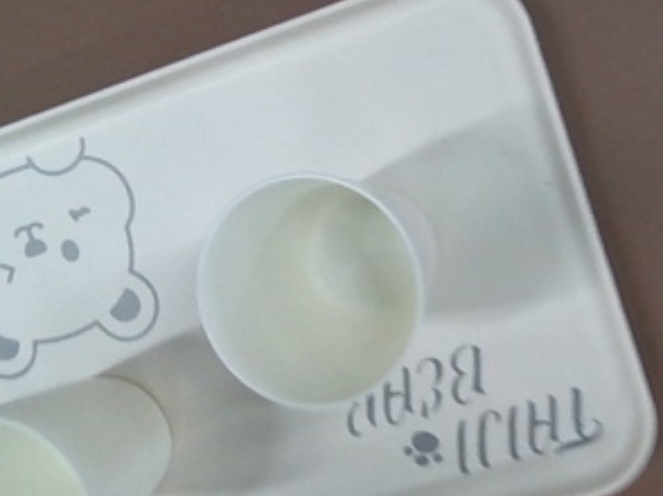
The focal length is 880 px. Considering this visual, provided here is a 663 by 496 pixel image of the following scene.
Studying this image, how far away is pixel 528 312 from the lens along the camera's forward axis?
1.151 ft

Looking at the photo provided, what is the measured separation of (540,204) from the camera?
1.125ft

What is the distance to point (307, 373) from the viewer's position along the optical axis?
1.041 ft

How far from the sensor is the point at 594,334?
344 mm

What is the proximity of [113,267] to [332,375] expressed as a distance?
0.433ft

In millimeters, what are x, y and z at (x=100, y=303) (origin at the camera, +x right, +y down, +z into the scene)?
(-99, 24, 407)

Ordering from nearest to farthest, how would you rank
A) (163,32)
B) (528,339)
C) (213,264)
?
(213,264), (528,339), (163,32)

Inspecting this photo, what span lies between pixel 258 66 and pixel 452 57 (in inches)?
3.20

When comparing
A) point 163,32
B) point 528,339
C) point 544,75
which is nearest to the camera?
point 544,75

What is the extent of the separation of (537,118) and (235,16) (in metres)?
0.13

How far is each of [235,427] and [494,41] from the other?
200 millimetres

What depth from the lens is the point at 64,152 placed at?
0.40 metres

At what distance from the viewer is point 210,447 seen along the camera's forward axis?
1.317 ft

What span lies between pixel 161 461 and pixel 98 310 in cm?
7.2

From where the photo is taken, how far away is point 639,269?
0.34 m

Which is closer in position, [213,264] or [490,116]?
[213,264]

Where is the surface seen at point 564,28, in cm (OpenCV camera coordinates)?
(9.2, -8.7, 33.2)

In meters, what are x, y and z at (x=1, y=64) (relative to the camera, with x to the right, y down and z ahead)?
(-0.141, -0.081, 0.405)

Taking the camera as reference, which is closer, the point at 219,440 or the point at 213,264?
the point at 213,264

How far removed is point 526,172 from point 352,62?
8.4 centimetres

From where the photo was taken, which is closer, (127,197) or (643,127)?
(643,127)

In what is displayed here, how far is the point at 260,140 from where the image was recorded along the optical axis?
374mm

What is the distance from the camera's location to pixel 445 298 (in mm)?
360
